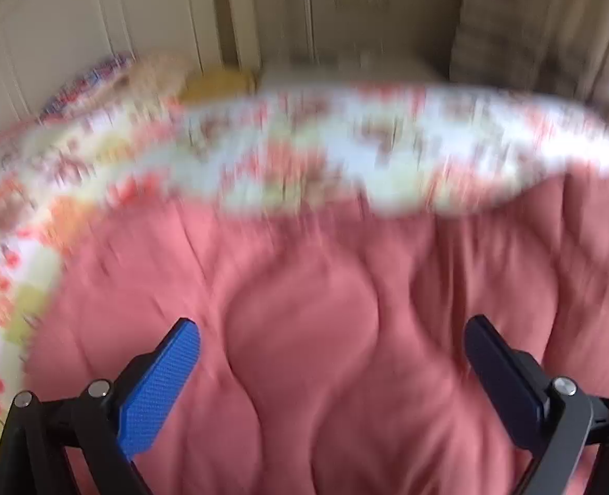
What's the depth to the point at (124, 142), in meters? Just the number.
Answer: 0.336
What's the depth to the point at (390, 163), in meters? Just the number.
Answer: 0.285
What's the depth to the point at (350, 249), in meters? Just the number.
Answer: 0.200
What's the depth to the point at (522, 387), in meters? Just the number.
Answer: 0.068
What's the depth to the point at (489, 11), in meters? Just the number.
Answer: 0.548
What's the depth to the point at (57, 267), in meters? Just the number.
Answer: 0.224
